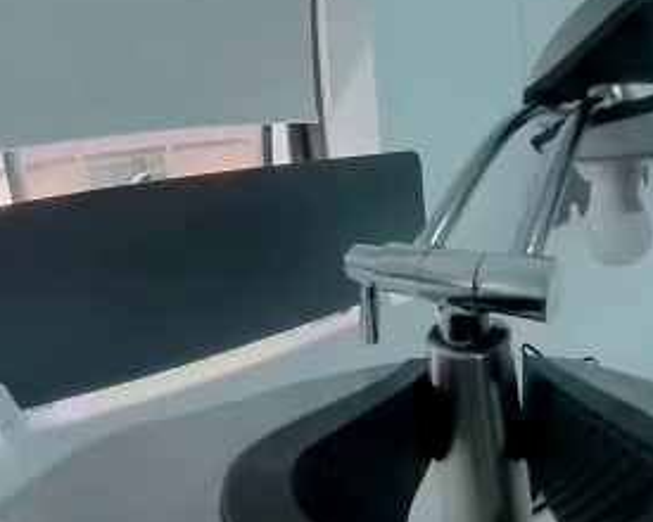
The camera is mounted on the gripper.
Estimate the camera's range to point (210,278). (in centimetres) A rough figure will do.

approximately 52 cm

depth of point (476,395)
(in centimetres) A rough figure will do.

approximately 10 cm

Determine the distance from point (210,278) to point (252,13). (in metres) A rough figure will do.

approximately 0.56 m

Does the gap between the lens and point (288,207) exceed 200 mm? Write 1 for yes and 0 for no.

1

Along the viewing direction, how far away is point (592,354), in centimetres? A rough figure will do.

approximately 37 cm

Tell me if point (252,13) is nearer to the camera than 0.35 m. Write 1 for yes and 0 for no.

0

